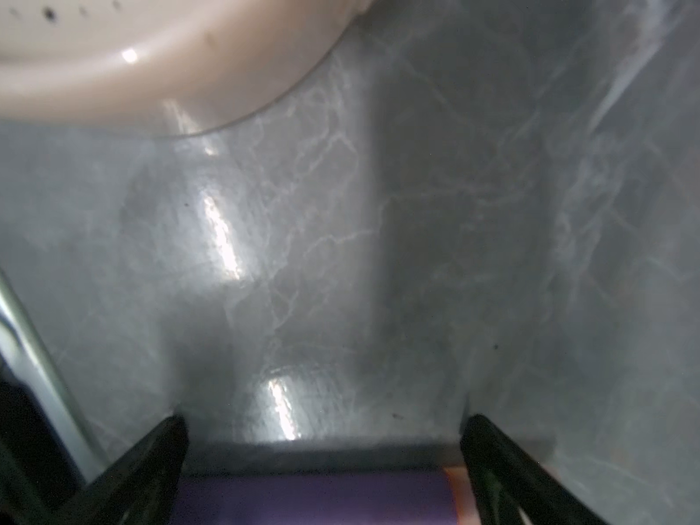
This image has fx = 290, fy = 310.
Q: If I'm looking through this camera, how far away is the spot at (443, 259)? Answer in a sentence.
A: The camera is 8.5 cm from the spot at (443, 259).
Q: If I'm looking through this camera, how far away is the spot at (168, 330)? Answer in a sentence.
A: The camera is 8.2 cm from the spot at (168, 330).
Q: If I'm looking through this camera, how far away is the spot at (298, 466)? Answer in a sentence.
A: The camera is 9.9 cm from the spot at (298, 466).
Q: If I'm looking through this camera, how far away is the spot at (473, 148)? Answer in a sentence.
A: The camera is 7.8 cm from the spot at (473, 148).
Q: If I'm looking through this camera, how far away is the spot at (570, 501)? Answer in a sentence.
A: The camera is 6.5 cm from the spot at (570, 501).
